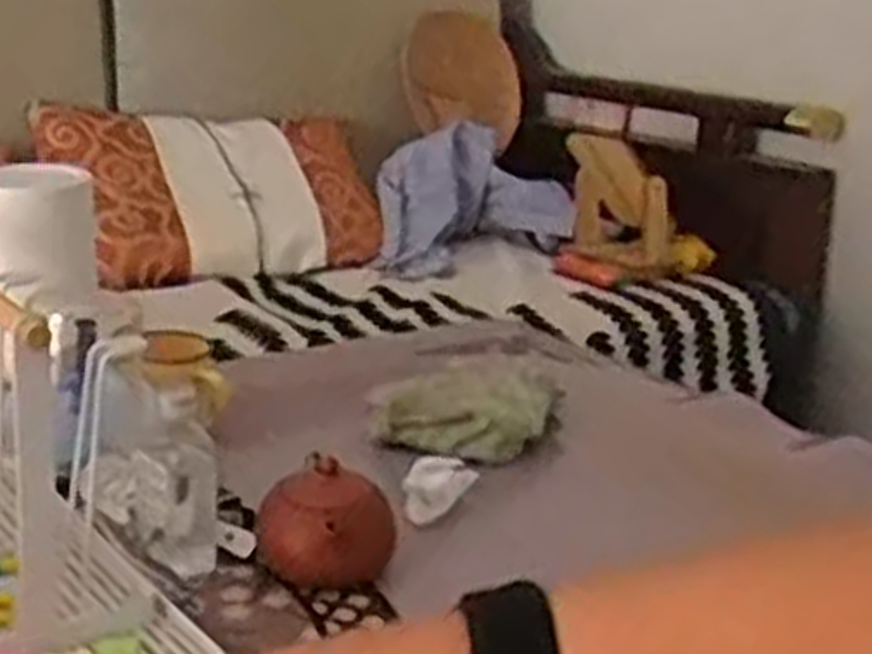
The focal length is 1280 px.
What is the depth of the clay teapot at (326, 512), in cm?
79.7
